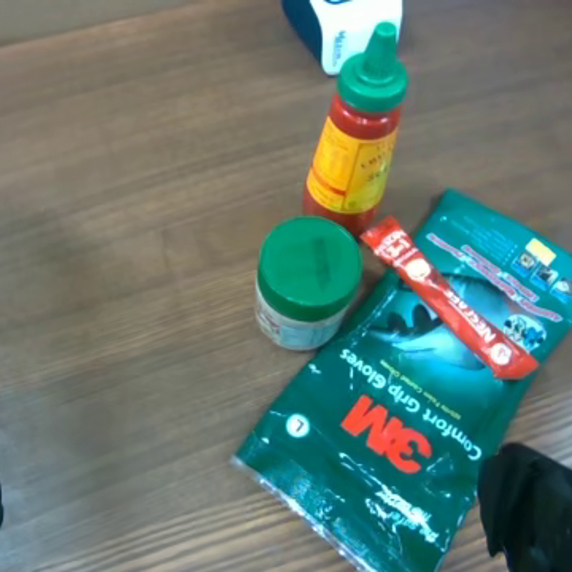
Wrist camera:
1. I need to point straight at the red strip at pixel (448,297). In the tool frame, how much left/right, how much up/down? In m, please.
The alignment correction needed for the red strip at pixel (448,297) in the gripper frame is 0.151 metres to the right and 0.106 metres down.
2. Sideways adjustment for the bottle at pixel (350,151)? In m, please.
I'd say 0.067 metres to the right.
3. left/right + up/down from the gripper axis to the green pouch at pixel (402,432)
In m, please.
The gripper should go 0.104 metres to the right and 0.168 metres down.
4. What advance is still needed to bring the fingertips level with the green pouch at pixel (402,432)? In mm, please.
I'd say 197 millimetres.
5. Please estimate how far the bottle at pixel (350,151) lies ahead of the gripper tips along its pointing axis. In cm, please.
27.3 centimetres more.
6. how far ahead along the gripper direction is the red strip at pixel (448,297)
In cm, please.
27.4 centimetres in the pointing direction.
